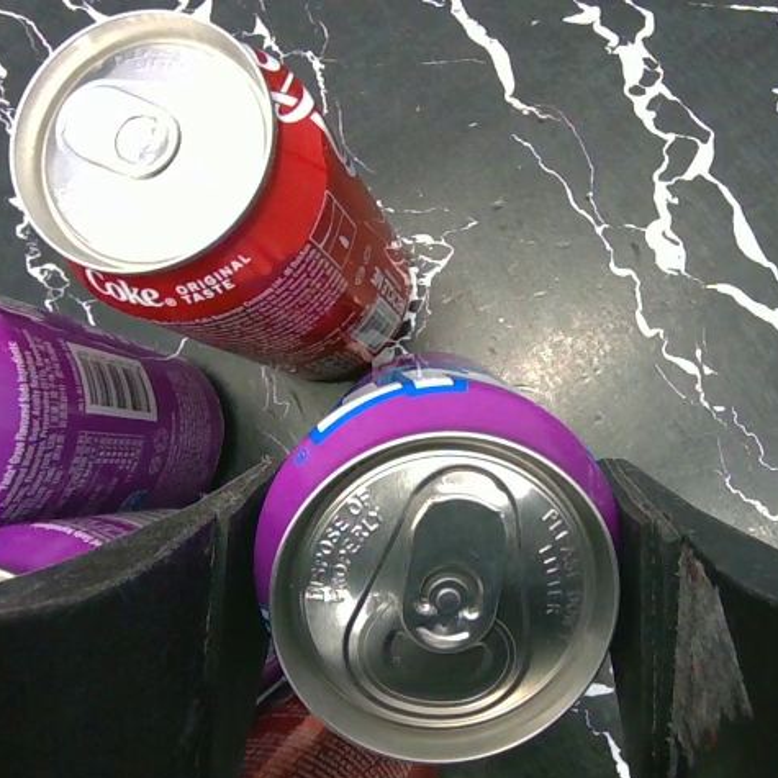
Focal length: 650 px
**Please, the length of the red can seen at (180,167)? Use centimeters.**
Probably 11.5cm.

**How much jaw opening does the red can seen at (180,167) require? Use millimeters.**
60mm, roughly.

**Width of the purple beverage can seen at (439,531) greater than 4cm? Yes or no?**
yes

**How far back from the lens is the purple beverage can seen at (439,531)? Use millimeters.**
I'd estimate 100mm.

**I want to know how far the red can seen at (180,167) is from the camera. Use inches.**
Its depth is about 4.8in.

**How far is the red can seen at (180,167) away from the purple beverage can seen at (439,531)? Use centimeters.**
Roughly 8.6cm in a straight line.

